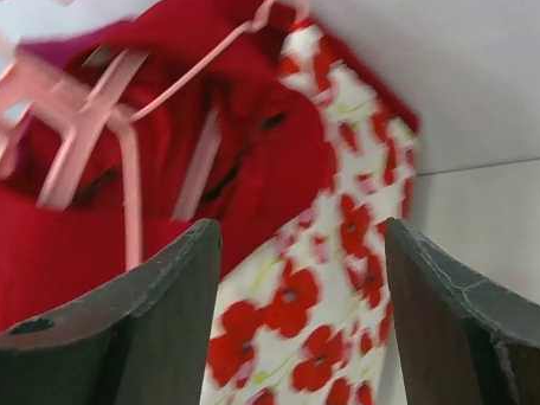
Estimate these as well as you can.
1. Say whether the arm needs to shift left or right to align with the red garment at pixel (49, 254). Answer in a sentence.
For alignment with the red garment at pixel (49, 254), the direction of travel is left.
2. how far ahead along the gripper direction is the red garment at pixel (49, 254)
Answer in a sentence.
Looking down the gripper's axis, the fingertips are behind the red garment at pixel (49, 254) by 5.3 centimetres.
